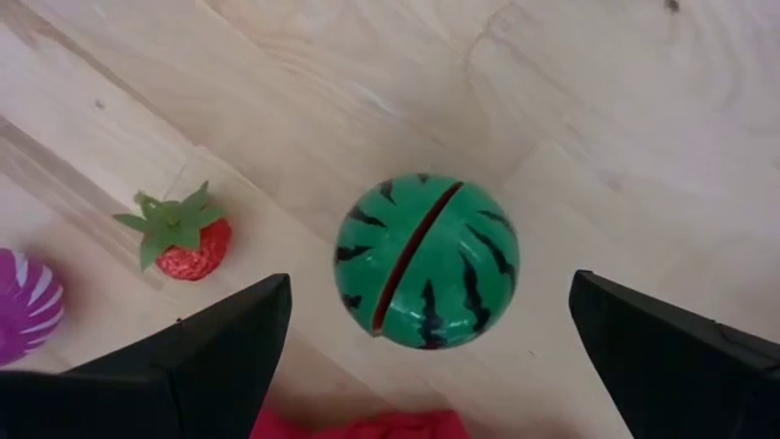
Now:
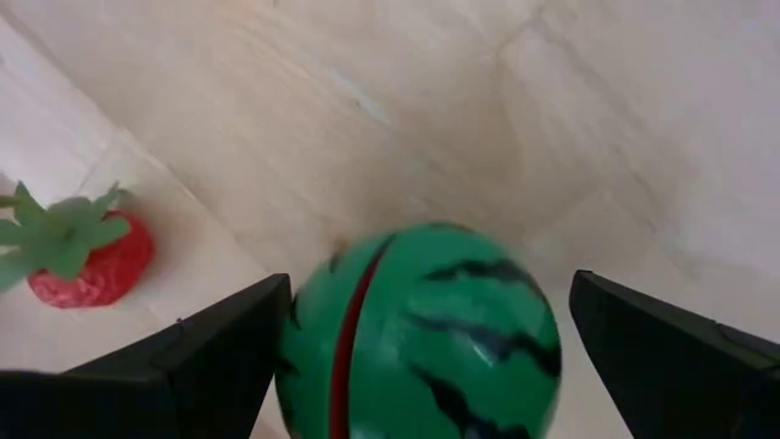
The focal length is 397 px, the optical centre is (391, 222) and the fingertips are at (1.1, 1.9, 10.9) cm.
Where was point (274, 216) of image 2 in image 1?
[324, 193]
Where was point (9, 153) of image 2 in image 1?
[108, 175]
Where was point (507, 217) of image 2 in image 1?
[486, 168]
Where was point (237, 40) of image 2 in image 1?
[279, 68]
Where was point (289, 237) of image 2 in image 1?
[336, 206]
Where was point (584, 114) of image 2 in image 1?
[528, 88]
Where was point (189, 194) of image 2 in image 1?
[254, 187]
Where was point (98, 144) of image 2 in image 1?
[179, 159]
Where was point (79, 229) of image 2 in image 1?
[183, 219]
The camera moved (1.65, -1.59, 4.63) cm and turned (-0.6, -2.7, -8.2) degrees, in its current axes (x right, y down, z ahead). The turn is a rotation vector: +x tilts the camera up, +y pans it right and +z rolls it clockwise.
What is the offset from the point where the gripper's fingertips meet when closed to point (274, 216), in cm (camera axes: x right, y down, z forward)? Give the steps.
In image 1: (324, 193)
Lens distortion: small
Corrected for the turn = (324, 193) rotated by (0.6, 2.7, 8.2) degrees = (348, 181)
Parallax in x = 348 − 274 = 74 px
Pixels from centre = 348 − 391 = -43 px
Depth = (focal length × move right − pixels from centre × move ahead) / parallax = (397 × 1.65 − (-43) × 4.63) / 74 = (655.05 − (-199.09)) / 74 = 854.14 / 74 = 11.5 cm
Right of the camera = (x − centre x) × depth / focal length = (274 − 391) × 11.5 / 397 = -3.4 cm
Down from the camera = (y − centre y) × depth / focal length = (216 − 222) × 11.5 / 397 = -0.2 cm
Offset = (right, down, depth) − fingertips = (-3.4, -0.2, 11.5) − (1.1, 1.9, 10.9) = (-4.5, -2.1, 0.6) cm
Between the fingers? maybe
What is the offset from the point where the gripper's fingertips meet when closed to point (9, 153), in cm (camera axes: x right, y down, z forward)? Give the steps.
In image 1: (108, 175)
Lens distortion: small
Corrected for the turn = (108, 175) rotated by (0.6, 2.7, 8.2) degrees = (144, 135)
Parallax in x = 144 − 9 = 135 px
Pixels from centre = 144 − 391 = -247 px
Depth = (focal length × move right − pixels from centre × move ahead) / parallax = (397 × 1.65 − (-247) × 4.63) / 135 = (655.05 − (-1143.61)) / 135 = 1798.66 / 135 = 13.3 cm
Right of the camera ≈ -13.0 cm
Down from the camera ≈ -2.3 cm
Offset = (right, down, depth) − fingertips = (-13.0, -2.3, 13.3) − (1.1, 1.9, 10.9) = (-14.1, -4.2, 2.4) cm
Between the fingers? no
